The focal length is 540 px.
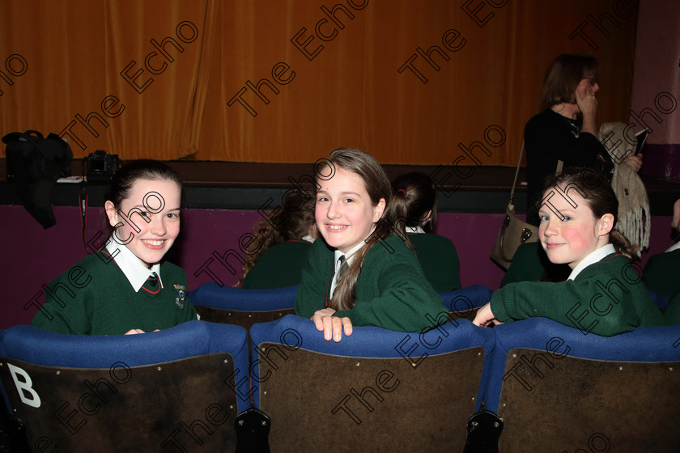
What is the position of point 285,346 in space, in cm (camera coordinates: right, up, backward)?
(-12, -26, -115)

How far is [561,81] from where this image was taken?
2520mm

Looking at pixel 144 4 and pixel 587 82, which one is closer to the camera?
pixel 587 82

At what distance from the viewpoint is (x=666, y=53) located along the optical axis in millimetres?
5023

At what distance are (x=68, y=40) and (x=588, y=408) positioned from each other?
247 inches

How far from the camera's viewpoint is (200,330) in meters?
1.11

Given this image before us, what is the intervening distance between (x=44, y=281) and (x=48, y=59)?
3.73 meters

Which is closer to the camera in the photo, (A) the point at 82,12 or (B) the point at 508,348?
(B) the point at 508,348

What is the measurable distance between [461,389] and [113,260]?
0.96 metres

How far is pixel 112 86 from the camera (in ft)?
19.8

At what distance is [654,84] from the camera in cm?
519

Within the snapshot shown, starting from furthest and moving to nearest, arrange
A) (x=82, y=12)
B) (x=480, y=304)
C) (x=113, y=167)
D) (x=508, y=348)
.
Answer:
(x=82, y=12), (x=113, y=167), (x=480, y=304), (x=508, y=348)

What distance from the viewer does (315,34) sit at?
247 inches

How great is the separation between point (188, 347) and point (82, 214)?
7.66 feet

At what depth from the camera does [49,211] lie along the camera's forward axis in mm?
3129

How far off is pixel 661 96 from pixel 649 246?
2372 millimetres

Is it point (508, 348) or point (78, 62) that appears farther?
point (78, 62)

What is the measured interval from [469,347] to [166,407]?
661 mm

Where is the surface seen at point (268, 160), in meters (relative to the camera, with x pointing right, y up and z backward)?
(-0.87, 0.81, -6.56)

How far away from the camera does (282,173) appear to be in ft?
16.9

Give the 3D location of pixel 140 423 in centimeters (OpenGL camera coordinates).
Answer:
(-42, -41, -112)

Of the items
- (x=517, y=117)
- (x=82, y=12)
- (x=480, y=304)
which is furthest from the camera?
(x=517, y=117)

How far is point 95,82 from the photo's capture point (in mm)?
5988
